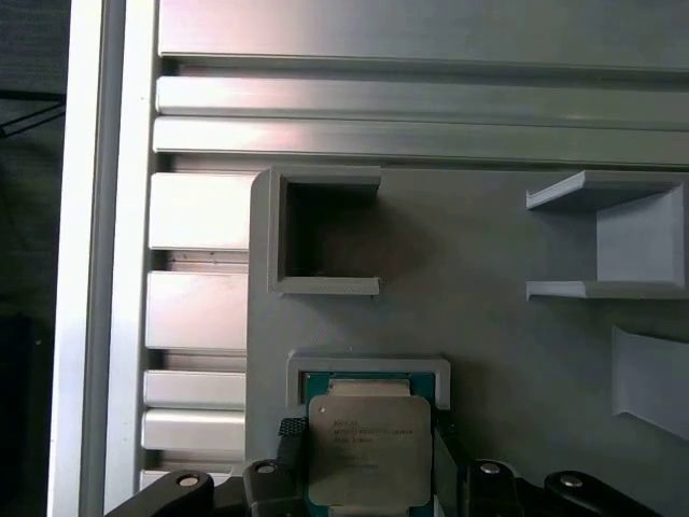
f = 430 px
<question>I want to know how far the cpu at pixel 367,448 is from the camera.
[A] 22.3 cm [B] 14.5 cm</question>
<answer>B</answer>
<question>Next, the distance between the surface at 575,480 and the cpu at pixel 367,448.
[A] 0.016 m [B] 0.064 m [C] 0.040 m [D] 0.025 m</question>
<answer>B</answer>
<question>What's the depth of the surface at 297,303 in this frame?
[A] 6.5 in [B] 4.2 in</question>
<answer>A</answer>
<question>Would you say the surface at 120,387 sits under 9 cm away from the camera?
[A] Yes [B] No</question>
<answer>B</answer>
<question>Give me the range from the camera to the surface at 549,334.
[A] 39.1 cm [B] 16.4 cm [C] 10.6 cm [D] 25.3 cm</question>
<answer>B</answer>
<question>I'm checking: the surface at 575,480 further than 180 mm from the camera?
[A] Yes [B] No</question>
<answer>B</answer>
